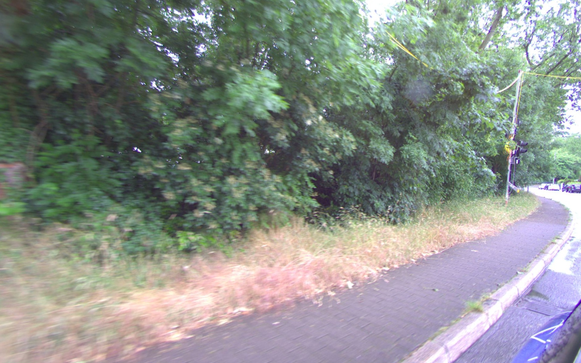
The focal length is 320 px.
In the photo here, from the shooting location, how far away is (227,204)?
419 centimetres

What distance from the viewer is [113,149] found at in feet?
13.6

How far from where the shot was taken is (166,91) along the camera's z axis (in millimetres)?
3787

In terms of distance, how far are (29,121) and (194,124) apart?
74.1 inches

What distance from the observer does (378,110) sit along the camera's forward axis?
21.8 feet

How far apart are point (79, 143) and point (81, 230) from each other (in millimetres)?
991

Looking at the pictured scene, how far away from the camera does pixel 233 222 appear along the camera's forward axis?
5414 mm

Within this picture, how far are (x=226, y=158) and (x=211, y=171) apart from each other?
46 cm

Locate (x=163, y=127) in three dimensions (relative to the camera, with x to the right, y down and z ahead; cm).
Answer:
(-149, -61, 372)

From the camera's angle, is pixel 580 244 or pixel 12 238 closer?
pixel 12 238

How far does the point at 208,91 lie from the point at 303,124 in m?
2.38

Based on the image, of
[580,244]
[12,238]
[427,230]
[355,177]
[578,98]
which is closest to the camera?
[12,238]

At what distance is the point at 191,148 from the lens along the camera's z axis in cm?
446

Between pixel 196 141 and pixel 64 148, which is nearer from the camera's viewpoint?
pixel 64 148

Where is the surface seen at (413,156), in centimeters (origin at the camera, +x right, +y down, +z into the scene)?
(235, -46, 618)

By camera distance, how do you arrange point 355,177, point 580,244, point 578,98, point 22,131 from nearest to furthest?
point 22,131
point 355,177
point 580,244
point 578,98

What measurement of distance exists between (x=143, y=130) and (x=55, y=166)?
1023 mm

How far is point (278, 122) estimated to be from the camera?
4.67 meters

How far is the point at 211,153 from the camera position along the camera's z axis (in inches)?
175

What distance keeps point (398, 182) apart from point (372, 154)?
2312 millimetres

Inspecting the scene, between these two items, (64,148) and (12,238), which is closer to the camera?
(12,238)

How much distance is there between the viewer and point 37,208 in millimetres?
3546

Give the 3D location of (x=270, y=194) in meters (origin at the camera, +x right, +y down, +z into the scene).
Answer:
(-0.31, 0.20, 4.92)
